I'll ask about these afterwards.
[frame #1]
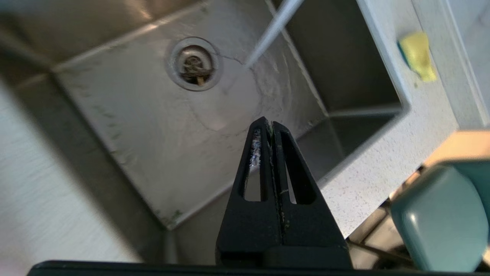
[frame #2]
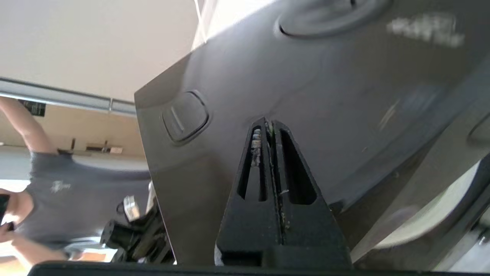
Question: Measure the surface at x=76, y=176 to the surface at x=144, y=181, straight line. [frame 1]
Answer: 223 millimetres

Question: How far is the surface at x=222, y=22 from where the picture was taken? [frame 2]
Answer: 920 millimetres

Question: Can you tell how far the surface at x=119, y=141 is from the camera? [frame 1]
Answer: 504 millimetres

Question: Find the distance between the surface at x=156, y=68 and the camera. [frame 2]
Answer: 1075 millimetres

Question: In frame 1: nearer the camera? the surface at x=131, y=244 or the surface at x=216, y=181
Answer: the surface at x=131, y=244

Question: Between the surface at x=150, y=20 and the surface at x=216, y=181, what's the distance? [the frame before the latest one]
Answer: 379 millimetres

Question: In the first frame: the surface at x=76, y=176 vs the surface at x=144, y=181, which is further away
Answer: the surface at x=144, y=181

